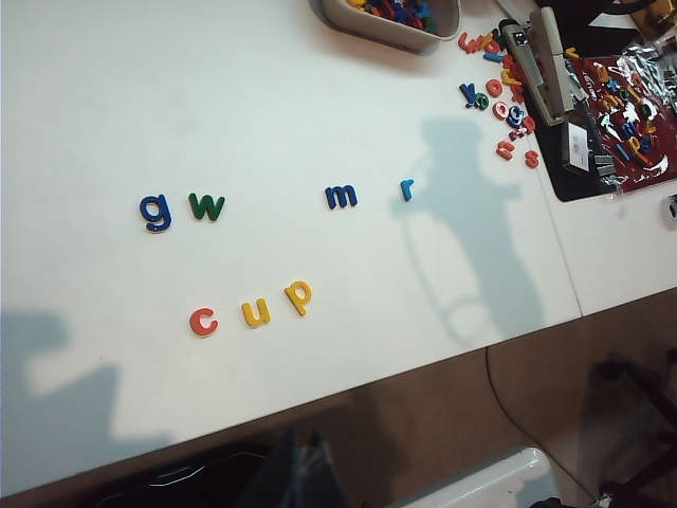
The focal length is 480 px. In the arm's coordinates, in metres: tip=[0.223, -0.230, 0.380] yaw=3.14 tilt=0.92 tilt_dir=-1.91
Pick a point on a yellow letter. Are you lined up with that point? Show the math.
Yellow letter: at (297, 301)
Going straight down, the gripper lands at: (159, 429)
Offset right in the image ≈ 0.109 m
Offset up in the image ≈ 0.121 m
Image right, in the arm's axes = (cos(yaw), sin(yaw)) = (cos(3.14), sin(3.14)) = (-1.000, 0.002)
Image up, in the arm's axes = (-sin(yaw), cos(yaw)) = (-0.002, -1.000)
Move = offset right × image right + offset up × image up = 0.109 × (-1.000, 0.002) + 0.121 × (-0.002, -1.000) = (-0.109, -0.121) m
Goal = tip + move = (0.223, -0.230) + (-0.109, -0.121) = (0.114, -0.351) m
Length of the move = √((-0.109)² + (-0.121)²) = 0.163 m
Lined up (within 0.02 m)? 0.163 ≥ 0.02, so no
